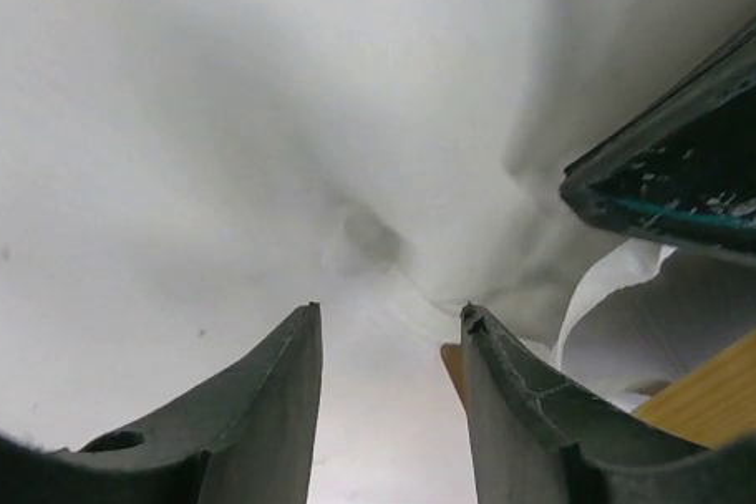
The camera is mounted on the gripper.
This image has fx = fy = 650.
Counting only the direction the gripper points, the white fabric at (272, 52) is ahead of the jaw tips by 2.1 cm.
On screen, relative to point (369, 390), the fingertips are higher.
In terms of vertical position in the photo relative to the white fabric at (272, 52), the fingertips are further down.
